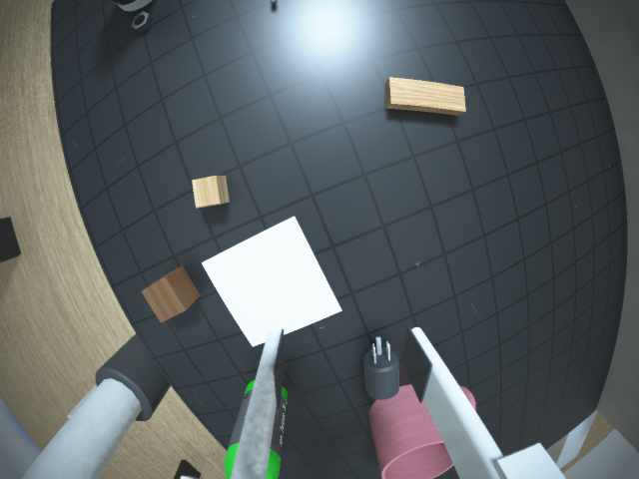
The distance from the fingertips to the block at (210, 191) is 146 millimeters.
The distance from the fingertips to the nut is 339 millimeters.
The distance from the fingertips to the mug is 156 millimeters.
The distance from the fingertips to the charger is 112 millimeters.
